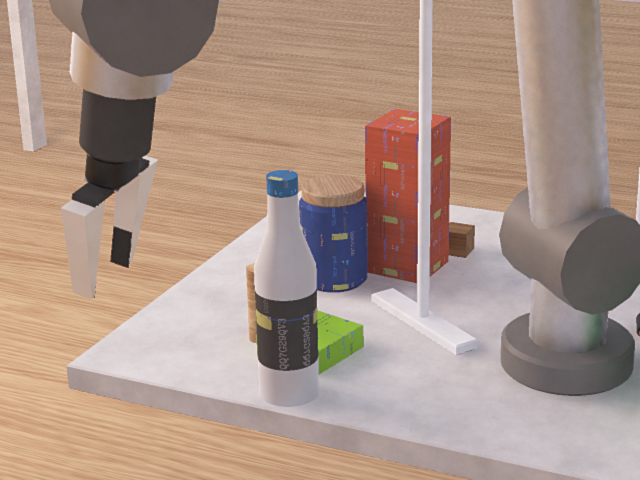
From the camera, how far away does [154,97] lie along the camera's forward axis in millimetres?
1046

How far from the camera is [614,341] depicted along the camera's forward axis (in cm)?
135.9

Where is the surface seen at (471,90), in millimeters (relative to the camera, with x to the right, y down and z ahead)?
(518, -511, 4587)

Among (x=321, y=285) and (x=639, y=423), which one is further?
(x=321, y=285)

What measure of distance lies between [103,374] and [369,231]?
14.85 inches

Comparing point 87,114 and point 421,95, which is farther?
point 421,95

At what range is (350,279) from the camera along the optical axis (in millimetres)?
1558

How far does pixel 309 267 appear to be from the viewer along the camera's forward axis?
127.8 cm

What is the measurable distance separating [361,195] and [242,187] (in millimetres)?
2225

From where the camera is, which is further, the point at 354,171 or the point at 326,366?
the point at 354,171

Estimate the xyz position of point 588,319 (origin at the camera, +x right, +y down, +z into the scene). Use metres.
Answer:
(0.265, 0.079, 1.326)

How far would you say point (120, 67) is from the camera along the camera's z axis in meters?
0.970

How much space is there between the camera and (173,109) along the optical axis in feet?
14.606

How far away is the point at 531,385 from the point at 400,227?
0.304 m

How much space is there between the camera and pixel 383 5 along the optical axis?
5.824 m

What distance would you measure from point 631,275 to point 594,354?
0.292 ft

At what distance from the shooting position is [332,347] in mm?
1387

